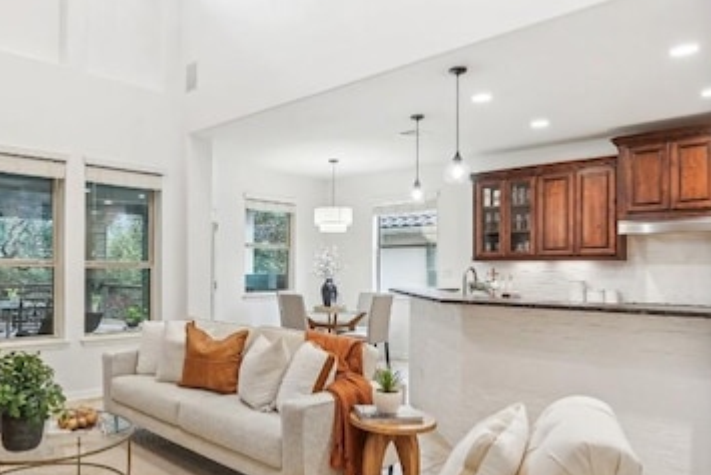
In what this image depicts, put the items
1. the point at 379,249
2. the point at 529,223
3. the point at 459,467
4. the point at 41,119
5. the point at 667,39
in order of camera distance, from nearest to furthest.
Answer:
1. the point at 459,467
2. the point at 667,39
3. the point at 41,119
4. the point at 529,223
5. the point at 379,249

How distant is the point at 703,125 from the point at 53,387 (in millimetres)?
5906

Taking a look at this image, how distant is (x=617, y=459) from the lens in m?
1.58

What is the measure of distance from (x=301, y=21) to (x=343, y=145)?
84.1 inches

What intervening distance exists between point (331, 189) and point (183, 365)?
6143mm

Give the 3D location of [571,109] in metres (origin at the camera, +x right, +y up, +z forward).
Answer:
(1.87, 1.12, 5.67)

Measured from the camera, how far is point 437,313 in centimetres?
467

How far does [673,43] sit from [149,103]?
4467mm

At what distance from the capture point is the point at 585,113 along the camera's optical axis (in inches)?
230

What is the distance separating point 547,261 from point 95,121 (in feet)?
16.8

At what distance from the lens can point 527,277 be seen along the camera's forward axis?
730cm

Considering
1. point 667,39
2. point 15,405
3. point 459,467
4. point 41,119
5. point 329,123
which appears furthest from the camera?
point 329,123

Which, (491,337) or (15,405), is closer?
(15,405)

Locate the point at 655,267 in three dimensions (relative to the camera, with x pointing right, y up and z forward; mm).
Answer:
(2957, -323, 6474)

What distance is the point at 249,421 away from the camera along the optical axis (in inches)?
121

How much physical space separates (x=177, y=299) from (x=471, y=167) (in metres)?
3.98

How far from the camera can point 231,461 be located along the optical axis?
3.13m

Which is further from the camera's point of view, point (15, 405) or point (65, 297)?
point (65, 297)

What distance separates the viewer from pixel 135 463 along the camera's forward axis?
3511 millimetres

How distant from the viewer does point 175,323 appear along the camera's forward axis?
4154mm

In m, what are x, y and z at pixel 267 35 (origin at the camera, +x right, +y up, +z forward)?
(-0.82, 1.81, 5.34)

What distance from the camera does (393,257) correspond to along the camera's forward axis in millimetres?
8963

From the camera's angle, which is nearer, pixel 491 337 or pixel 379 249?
pixel 491 337
